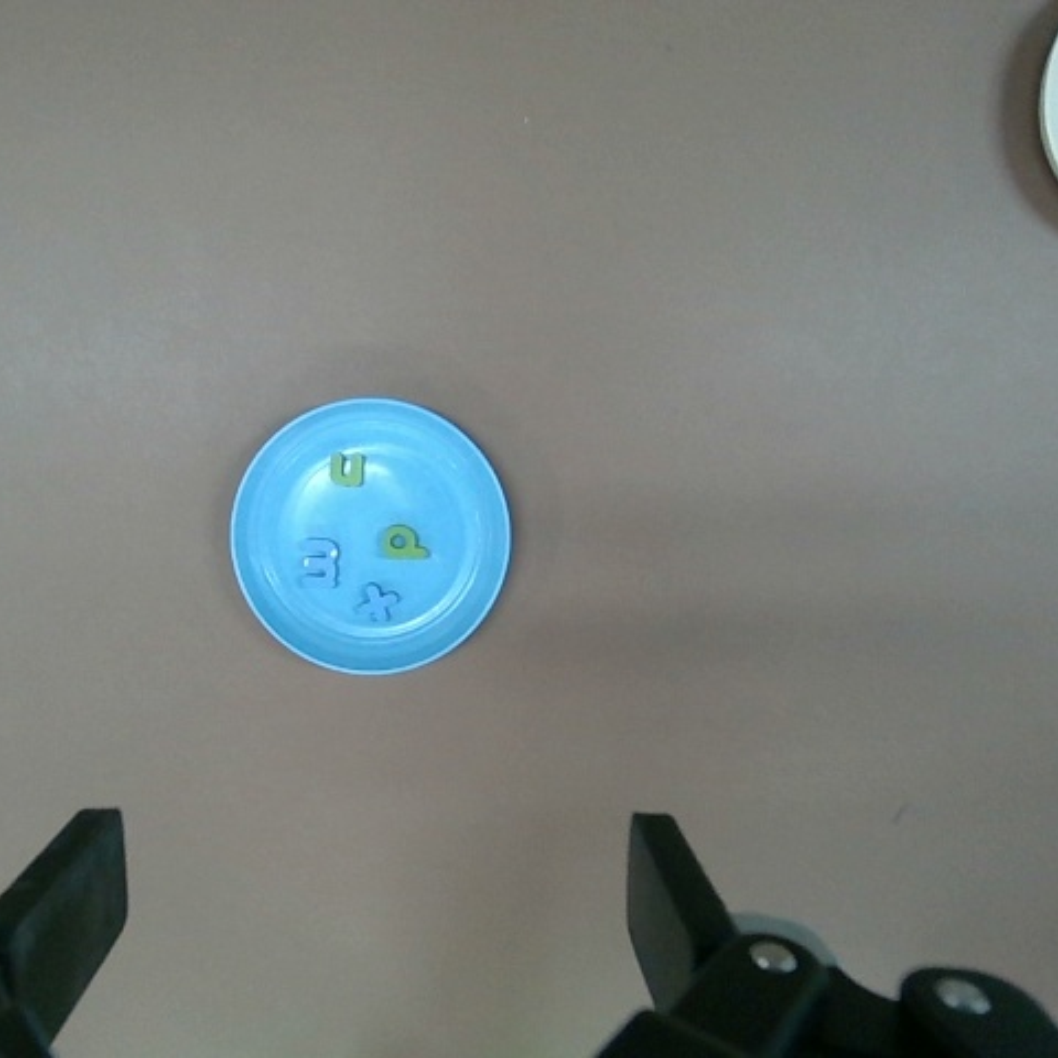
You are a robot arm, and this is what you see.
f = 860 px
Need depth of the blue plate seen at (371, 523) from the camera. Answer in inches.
24.8 inches, roughly.
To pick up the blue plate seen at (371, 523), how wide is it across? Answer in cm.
I'd say 19.9 centimeters.
